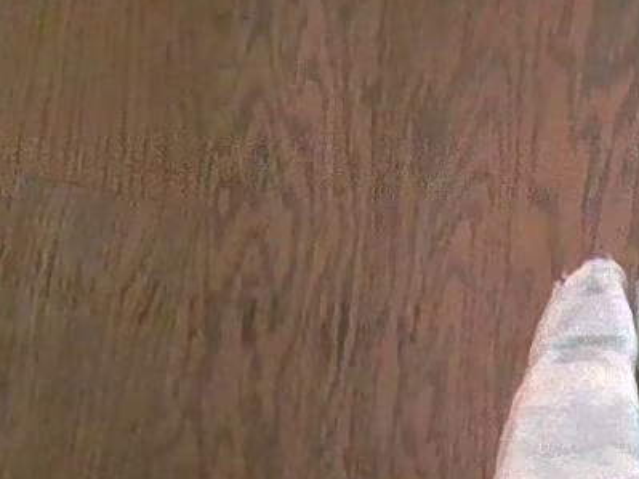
<question>What's the straight distance from the spot at x=74, y=258 over to the spot at x=590, y=231 in cm? Reply in plain English.</question>
<answer>Measured in 3D, the distance from the spot at x=74, y=258 to the spot at x=590, y=231 is 28 cm.</answer>
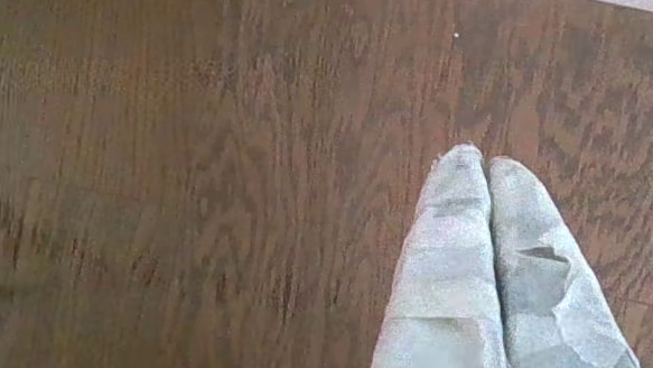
<question>What's the straight distance from the spot at x=640, y=5 over to the spot at x=334, y=55 in cm? Reply in plain English.</question>
<answer>Measured in 3D, the distance from the spot at x=640, y=5 to the spot at x=334, y=55 is 23 cm.</answer>
